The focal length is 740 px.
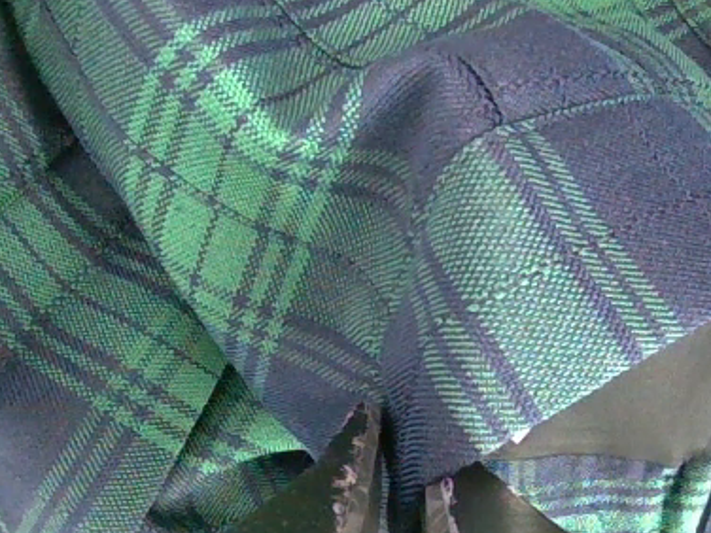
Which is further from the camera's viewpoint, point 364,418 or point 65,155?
point 65,155

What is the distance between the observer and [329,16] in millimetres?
148

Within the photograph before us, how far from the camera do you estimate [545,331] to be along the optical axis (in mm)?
110

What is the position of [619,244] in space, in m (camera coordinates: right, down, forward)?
(0.043, -0.004, 0.115)

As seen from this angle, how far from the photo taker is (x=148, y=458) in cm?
15.1

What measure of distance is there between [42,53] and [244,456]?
0.091 m

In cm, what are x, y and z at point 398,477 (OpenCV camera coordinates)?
(0.7, 3.4, 11.4)

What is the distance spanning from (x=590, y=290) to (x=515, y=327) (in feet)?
0.045

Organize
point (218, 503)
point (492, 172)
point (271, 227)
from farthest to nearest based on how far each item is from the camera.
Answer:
point (218, 503) → point (271, 227) → point (492, 172)

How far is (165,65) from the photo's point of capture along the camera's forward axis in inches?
5.36

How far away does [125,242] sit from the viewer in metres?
0.164

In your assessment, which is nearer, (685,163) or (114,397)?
(685,163)

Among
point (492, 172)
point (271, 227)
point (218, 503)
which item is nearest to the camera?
point (492, 172)

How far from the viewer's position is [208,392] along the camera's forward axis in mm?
159

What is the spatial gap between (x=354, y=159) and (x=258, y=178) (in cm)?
1.9

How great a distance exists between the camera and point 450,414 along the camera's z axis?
10.6 cm

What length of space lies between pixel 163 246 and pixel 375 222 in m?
0.043

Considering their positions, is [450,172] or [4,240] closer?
[450,172]

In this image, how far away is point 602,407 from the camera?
0.176 m

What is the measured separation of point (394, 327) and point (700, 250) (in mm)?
54

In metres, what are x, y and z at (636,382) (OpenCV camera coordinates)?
(0.070, 0.029, 0.174)

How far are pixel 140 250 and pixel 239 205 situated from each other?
0.037 m

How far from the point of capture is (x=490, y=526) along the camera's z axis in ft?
0.262
